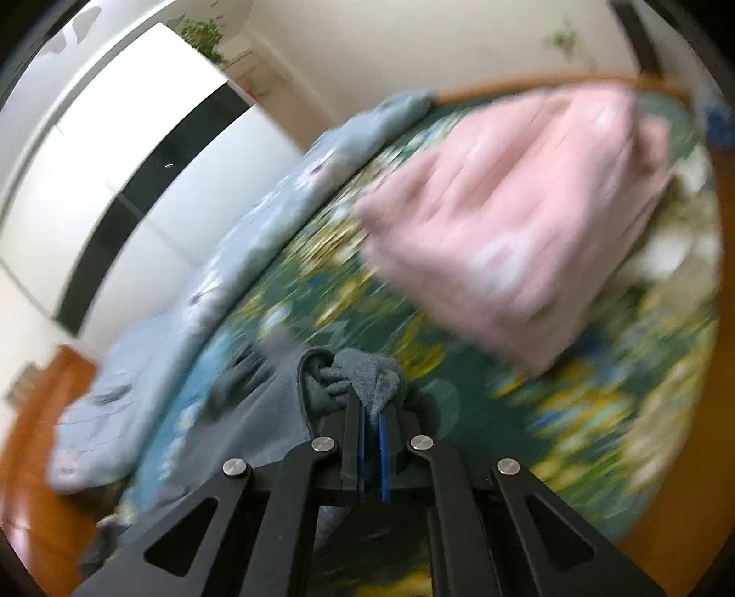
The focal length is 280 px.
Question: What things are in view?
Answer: A bed with floral bedding, a pink cloth, a grey cloth, a white wardrobe with a dark stripe, a green plant and a black gripper are in view.

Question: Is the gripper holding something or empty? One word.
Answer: Holding

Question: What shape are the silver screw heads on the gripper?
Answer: The silver screw heads are round.

Question: how about the spot at (464, 383), is it farther than 90 millimeters from the camera
Return a boolean.
Answer: True

Question: Which of these two is further from the camera: the folded pink garment seen at (528, 216), the spot at (360, 556)? Reply in plain English.
Answer: The spot at (360, 556) is deeper.

Question: By how much does the camera's distance to the spot at (169, 414) exceed its distance to the spot at (567, 335) (mm)? Reply in plain English.
Answer: About 468 millimeters.

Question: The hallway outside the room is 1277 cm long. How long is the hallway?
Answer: The hallway is 1277 cm long.

